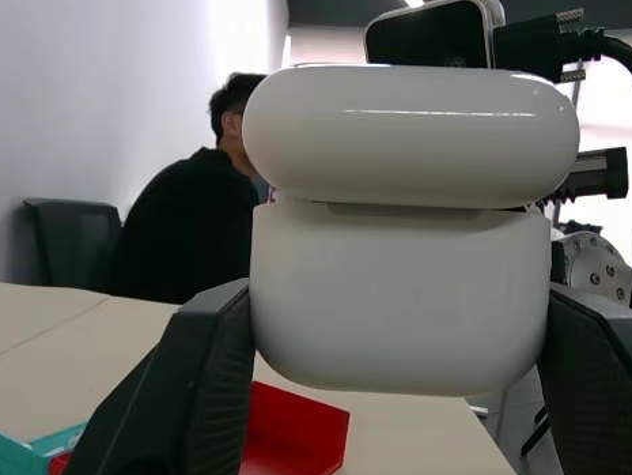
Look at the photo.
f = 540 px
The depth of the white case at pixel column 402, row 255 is 3.3 in.
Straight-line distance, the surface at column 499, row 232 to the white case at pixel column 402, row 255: 0.6 in.
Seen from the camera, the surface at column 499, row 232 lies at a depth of 3.2 in.
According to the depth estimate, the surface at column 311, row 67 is 3.2 in from the camera.
